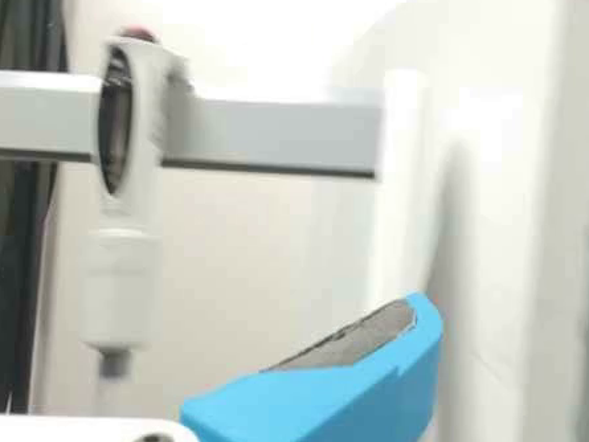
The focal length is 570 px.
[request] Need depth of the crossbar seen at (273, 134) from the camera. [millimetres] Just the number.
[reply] 327
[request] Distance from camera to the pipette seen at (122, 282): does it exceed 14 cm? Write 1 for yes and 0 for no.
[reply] 1
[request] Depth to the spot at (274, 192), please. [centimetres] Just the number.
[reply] 114.0
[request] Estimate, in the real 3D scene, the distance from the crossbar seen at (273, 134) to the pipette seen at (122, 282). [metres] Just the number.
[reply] 0.113
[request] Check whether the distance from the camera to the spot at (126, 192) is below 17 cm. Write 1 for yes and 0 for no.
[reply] 0
